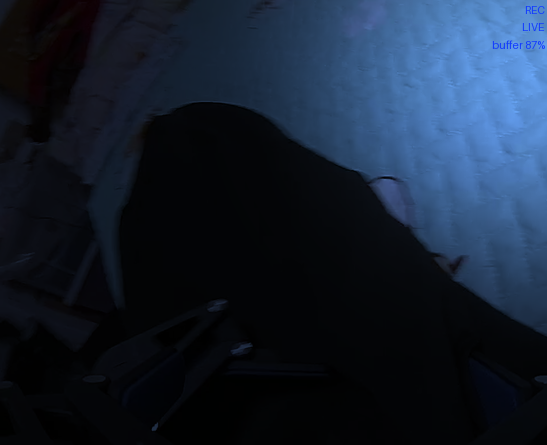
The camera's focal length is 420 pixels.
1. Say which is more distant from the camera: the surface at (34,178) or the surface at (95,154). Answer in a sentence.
My answer is the surface at (34,178).
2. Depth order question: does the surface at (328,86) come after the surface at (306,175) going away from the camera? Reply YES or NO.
YES
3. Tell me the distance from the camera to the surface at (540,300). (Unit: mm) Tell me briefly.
About 147 mm.
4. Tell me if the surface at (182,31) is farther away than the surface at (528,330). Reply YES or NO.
YES
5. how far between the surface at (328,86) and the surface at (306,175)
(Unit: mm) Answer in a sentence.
It comes to 120 mm.
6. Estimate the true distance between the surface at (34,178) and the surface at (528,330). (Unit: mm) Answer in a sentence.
That's roughly 1396 mm.
